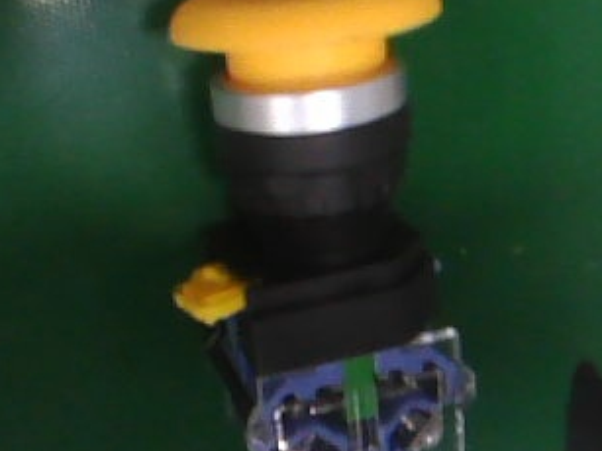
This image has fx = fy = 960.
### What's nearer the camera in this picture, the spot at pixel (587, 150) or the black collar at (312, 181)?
The black collar at (312, 181)

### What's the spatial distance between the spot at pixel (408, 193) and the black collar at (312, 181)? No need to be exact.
Approx. 4 cm

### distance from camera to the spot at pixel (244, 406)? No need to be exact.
Approx. 16 cm

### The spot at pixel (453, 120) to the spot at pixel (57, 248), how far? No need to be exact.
Approx. 7 cm

